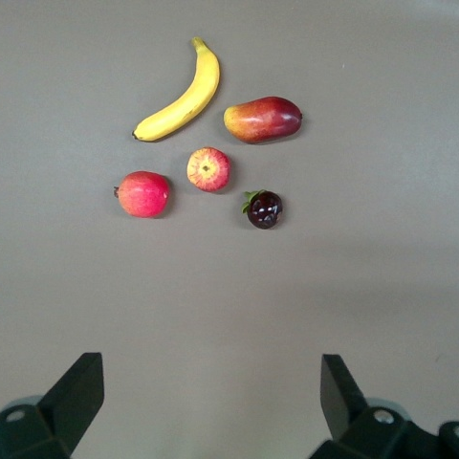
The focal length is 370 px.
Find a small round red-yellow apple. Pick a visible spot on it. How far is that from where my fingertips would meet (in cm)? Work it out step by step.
Where the fingertips would meet: at (212, 373), depth ≈ 16.4 cm
Small round red-yellow apple: at (207, 163), depth ≈ 57.2 cm
Forward = object depth - fingertip depth = 57.2 - 16.4 = 40.8 cm
Right of the fingertips ≈ -3.2 cm
Down from the fingertips ≈ -17.1 cm
Distance = √(forward² + right² + down²) = √(40.8² + (-3.2)² + (-17.1)²) = 44.4 cm
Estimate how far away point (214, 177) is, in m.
0.574
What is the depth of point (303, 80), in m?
0.609
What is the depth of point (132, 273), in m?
0.660
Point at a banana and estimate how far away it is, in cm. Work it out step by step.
Position in the image: (165, 121)
Edges: (156, 140), (211, 53)
Size in pixels = √((211 - 156)² + (140 - 53)²) = 103 px
Real size ≈ 16.5 cm
Depth = focal length × real size / size in pixels = 370 × 16.5 / 103 = 59.3 cm
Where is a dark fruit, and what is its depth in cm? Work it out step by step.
Position in the image: (263, 207)
Edges: (242, 209), (282, 209)
Size in pixels = 282 - 242 = 40 px
Real size ≈ 6.8 cm
Depth = focal length × real size / size in pixels = 370 × 6.8 / 40 = 62.9 cm
